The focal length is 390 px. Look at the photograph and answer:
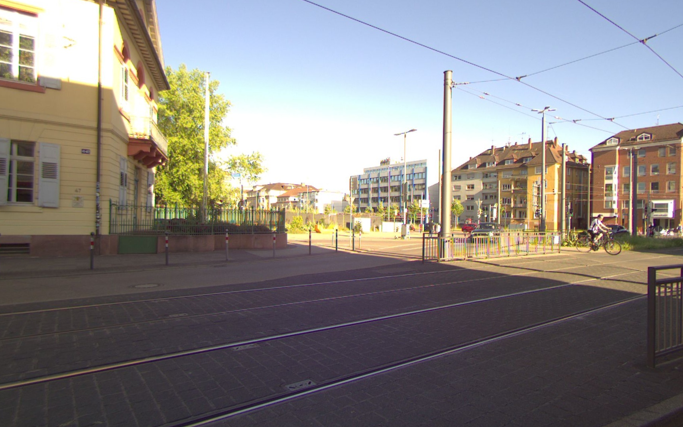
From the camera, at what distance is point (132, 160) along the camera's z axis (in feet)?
57.0

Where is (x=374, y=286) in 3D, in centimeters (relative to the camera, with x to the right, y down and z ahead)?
(67, 144, 805)

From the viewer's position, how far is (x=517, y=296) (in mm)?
7193

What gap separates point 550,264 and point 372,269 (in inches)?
247

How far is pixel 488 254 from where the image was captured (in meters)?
15.2

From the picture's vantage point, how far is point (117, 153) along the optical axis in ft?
49.3

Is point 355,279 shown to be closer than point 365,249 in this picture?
Yes

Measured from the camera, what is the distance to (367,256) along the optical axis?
48.1ft

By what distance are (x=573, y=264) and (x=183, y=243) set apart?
1373 centimetres

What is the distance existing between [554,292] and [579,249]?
13326 millimetres

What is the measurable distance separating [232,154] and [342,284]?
53.0 m

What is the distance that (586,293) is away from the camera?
7.68 metres

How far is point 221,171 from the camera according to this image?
5790 centimetres

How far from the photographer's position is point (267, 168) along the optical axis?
61067 millimetres

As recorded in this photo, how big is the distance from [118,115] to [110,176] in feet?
8.28

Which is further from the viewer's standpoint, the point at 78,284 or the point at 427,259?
the point at 427,259

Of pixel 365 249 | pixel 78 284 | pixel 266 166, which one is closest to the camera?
pixel 78 284

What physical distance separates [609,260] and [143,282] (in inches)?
594

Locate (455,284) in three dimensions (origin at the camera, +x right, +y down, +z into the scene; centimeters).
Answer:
(239, 144, 830)

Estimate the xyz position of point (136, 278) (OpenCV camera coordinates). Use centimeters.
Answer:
(-471, 144, 889)

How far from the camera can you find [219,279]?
8.74 m

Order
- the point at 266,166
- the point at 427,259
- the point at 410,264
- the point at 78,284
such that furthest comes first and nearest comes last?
the point at 266,166 → the point at 427,259 → the point at 410,264 → the point at 78,284

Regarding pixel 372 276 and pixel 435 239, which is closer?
pixel 372 276
